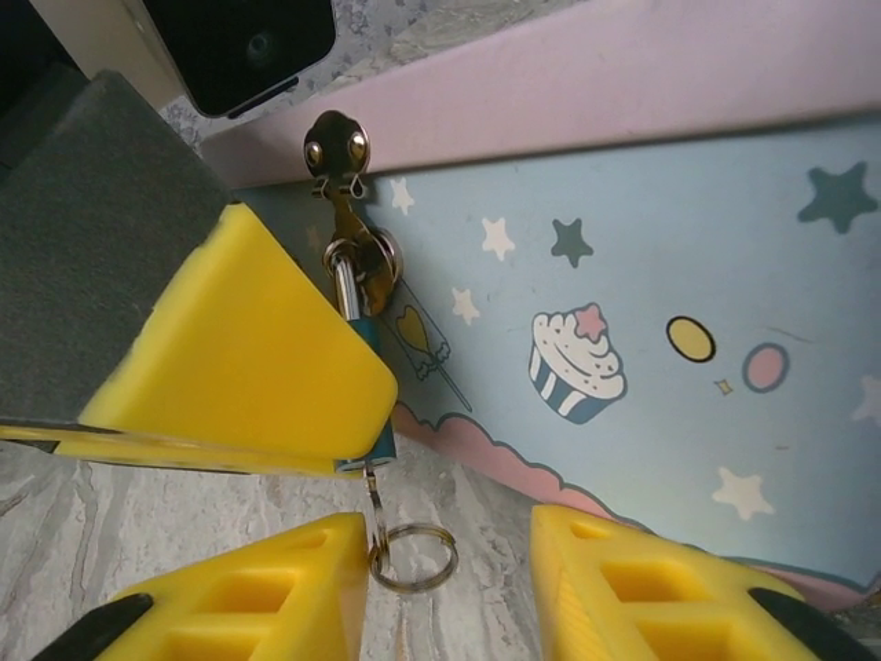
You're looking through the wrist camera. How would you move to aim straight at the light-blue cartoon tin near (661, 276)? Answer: Right 0.9 inches; up 2.1 inches.
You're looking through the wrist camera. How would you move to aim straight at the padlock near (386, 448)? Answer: Left 0.4 inches; up 0.6 inches.
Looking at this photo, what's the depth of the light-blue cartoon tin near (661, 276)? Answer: Roughly 2.3 inches.
